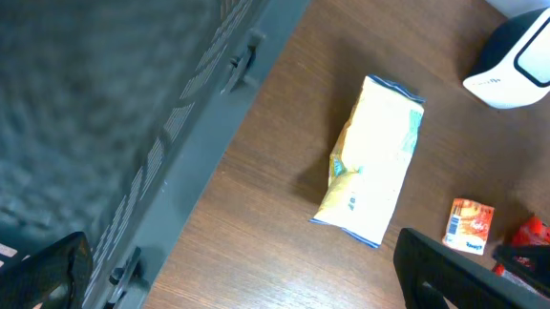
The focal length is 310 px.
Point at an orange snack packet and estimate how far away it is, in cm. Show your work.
Position in the image: (468, 227)
Edges: (449, 220), (488, 232)
Span in the image = √((488 - 449)² + (232 - 220)²) = 41 px
Actual span ≈ 5.9 cm
Distance from the camera = focal length · actual span / span in the image = 310 · 5.9 / 41 = 44.6 cm
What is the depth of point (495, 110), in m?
0.49
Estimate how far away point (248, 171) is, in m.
0.42
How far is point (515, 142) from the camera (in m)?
0.51
